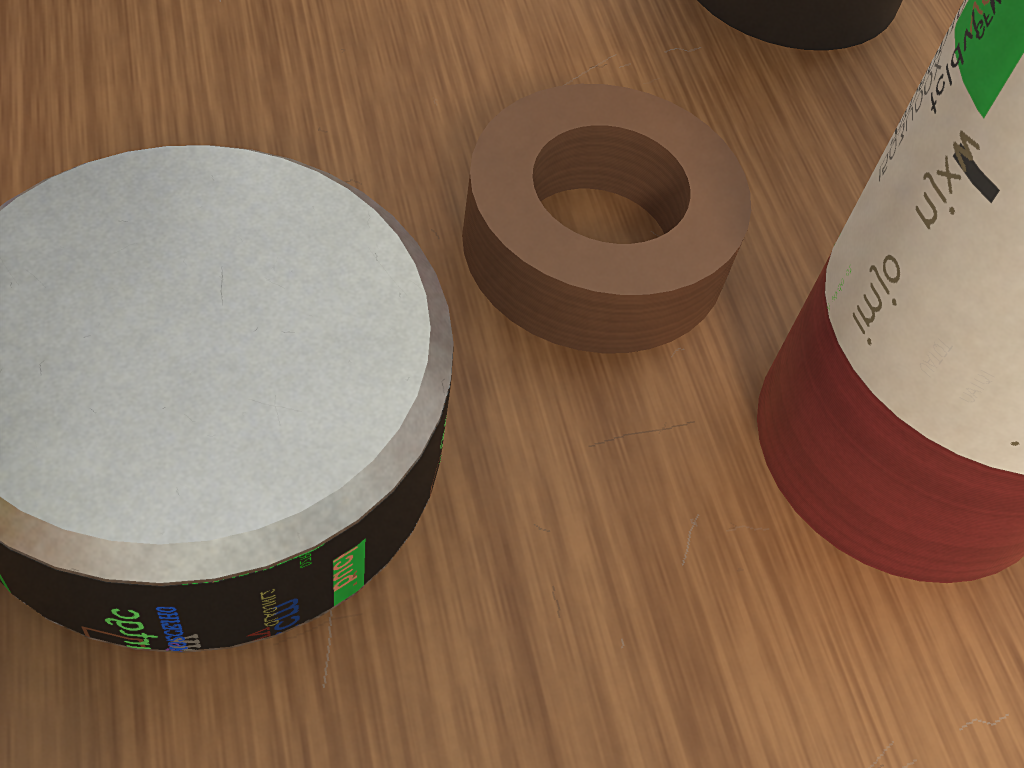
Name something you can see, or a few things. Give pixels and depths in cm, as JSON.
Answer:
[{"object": "can", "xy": [210, 395], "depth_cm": 17.8}]

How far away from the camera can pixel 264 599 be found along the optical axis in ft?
0.581

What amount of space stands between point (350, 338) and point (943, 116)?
0.093 metres

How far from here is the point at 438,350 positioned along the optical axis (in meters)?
0.189

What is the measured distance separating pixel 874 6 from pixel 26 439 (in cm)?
22.2

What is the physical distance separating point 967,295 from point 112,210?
5.29 inches

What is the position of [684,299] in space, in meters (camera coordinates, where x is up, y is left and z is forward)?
(0.016, -0.033, 0.226)

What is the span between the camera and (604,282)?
0.220 meters

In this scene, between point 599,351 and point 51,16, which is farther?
point 51,16

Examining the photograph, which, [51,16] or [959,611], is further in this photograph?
[51,16]

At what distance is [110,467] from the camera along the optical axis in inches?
6.67

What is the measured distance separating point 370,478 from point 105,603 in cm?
4.3

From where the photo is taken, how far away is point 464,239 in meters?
0.243

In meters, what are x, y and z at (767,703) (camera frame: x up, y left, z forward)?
(-0.054, -0.043, 0.198)

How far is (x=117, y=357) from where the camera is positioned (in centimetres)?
18.0

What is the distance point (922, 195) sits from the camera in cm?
16.4

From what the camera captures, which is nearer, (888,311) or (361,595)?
(888,311)

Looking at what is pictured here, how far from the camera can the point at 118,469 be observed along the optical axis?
0.169 metres
